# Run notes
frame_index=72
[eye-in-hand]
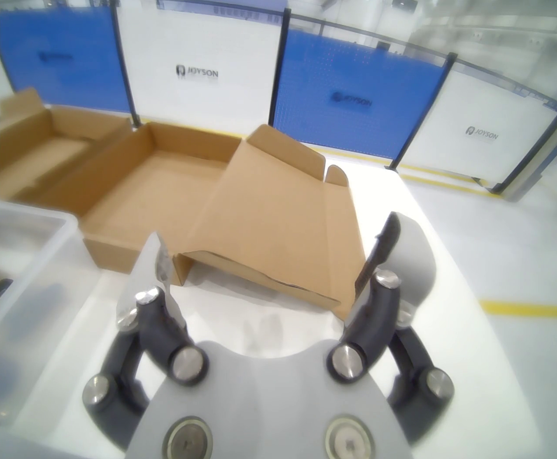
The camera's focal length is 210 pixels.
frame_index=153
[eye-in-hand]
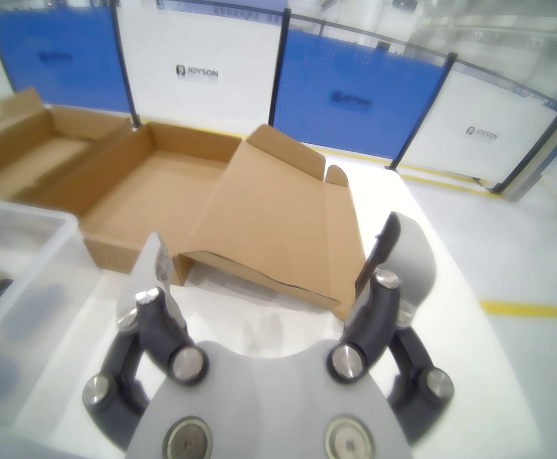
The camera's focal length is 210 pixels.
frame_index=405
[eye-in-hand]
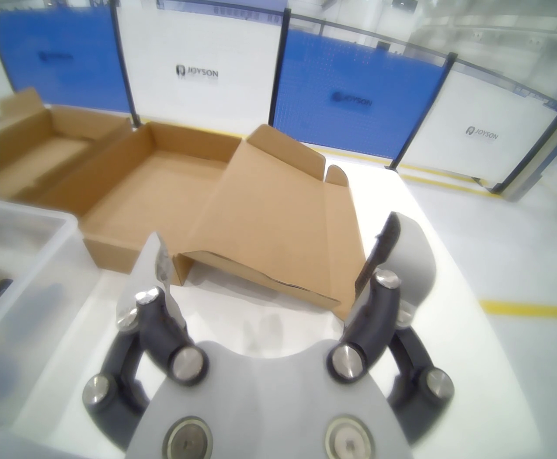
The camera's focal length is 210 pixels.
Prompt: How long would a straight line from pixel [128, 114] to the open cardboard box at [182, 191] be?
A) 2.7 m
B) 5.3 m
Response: A)

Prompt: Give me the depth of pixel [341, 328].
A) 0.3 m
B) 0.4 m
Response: A)

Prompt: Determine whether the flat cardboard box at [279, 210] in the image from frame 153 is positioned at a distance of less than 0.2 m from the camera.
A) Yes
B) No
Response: B)

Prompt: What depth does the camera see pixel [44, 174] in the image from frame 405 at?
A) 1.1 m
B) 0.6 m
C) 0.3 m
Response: C)

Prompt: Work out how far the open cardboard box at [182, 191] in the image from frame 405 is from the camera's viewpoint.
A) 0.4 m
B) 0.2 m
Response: A)

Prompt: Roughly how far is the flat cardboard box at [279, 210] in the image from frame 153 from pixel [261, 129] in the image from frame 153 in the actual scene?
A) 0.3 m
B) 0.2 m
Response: B)

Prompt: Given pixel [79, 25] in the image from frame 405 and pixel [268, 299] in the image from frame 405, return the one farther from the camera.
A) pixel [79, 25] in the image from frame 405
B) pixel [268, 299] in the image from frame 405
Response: A)

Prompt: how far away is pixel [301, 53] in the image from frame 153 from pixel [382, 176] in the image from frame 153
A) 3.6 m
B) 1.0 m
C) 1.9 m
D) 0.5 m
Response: C)

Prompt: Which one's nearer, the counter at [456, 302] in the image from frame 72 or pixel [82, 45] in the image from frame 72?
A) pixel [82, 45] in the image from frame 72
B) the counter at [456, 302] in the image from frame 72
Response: B)

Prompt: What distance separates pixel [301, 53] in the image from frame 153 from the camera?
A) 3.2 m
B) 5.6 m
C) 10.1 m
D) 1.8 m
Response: D)

